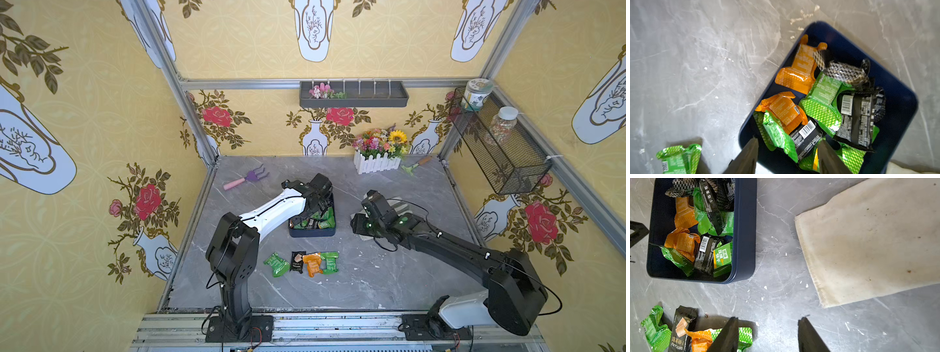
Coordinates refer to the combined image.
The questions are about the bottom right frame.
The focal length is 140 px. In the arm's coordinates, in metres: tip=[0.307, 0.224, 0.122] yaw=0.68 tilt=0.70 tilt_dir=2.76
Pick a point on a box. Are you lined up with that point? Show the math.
Box: pixel (745, 219)
Spot straight below the gripper: (795, 294)
Error right in the image ≈ -0.066 m
Error up in the image ≈ 0.104 m
Image right, in the arm's axes = (cos(yaw), sin(yaw)) = (cos(0.68), sin(0.68)) = (0.778, 0.629)
Image up, in the arm's axes = (-sin(yaw), cos(yaw)) = (-0.629, 0.778)
Move = error right · image right + error up · image up = -0.066 · (0.778, 0.629) + 0.104 · (-0.629, 0.778) = (-0.117, 0.039) m
Target = tip + move = (0.307, 0.224) + (-0.117, 0.039) = (0.190, 0.263) m
Length of the move = √((-0.117)² + 0.039²) = 0.123 m
Lined up (within 0.02 m)? 0.123 ≥ 0.02, so no
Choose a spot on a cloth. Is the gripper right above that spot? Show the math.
Cloth: pixel (882, 230)
Spot straight below the gripper: (795, 294)
Error right in the image ≈ 0.107 m
Error up in the image ≈ 0.080 m
Image right, in the arm's axes = (cos(yaw), sin(yaw)) = (cos(0.68), sin(0.68)) = (0.778, 0.629)
Image up, in the arm's axes = (-sin(yaw), cos(yaw)) = (-0.629, 0.778)
Move = error right · image right + error up · image up = 0.107 · (0.778, 0.629) + 0.080 · (-0.629, 0.778) = (0.033, 0.130) m
Target = tip + move = (0.307, 0.224) + (0.033, 0.130) = (0.340, 0.354) m
Length of the move = √(0.033² + 0.130²) = 0.134 m
Lined up (within 0.02 m)? 0.134 ≥ 0.02, so no
